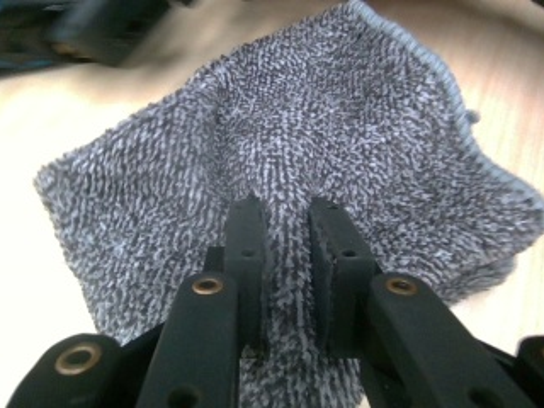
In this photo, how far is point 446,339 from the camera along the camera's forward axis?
56mm

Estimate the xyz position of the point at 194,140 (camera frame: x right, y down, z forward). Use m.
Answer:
(-0.027, -0.022, 0.127)

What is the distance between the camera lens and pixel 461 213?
0.123 metres

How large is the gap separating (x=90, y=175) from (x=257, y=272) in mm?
66

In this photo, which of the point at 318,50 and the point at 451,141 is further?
the point at 318,50

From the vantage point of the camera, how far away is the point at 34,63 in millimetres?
158

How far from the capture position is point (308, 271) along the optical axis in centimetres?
9.7

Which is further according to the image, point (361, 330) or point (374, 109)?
point (374, 109)

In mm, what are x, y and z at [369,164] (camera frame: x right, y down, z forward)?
(35, -14, 134)

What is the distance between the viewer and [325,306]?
0.080 meters

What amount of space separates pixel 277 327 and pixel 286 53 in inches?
4.89

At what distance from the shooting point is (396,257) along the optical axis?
10.4 centimetres

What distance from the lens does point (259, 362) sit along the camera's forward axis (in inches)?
3.40

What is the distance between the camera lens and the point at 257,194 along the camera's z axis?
11.3cm

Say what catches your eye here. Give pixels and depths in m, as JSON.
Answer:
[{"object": "grey cloth", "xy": [330, 128], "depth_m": 0.143}]

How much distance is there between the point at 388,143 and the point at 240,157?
57 millimetres

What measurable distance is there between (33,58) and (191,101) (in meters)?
0.082
